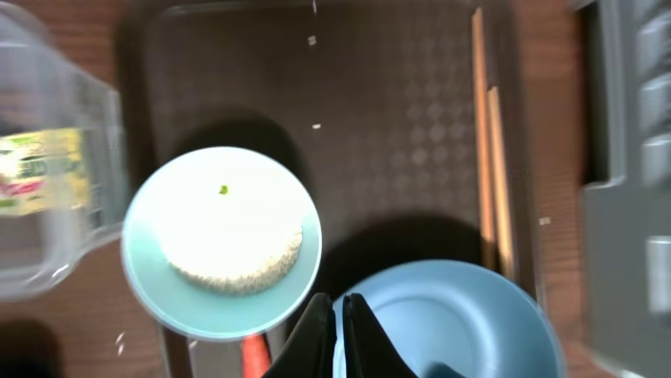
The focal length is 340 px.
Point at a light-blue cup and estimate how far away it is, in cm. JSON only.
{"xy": [208, 315], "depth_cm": 23.4}
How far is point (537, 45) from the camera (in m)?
0.285
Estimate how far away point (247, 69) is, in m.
0.254
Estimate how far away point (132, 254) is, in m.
0.206
